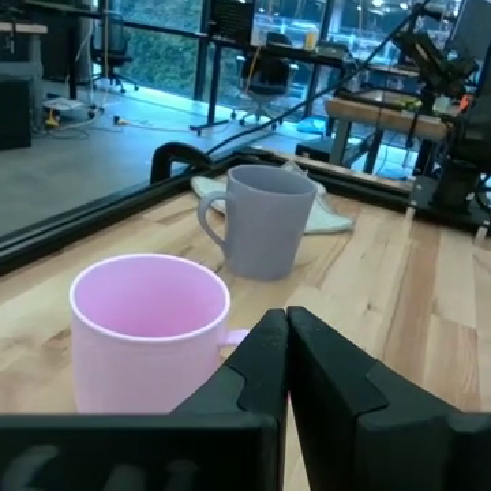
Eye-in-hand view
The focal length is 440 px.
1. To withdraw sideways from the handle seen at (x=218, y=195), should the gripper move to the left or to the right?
Right.
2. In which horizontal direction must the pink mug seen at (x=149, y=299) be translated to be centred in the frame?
Right.
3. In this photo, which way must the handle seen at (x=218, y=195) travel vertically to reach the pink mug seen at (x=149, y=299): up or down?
Down.
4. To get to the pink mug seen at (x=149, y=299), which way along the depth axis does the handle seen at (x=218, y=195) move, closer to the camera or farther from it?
Closer.
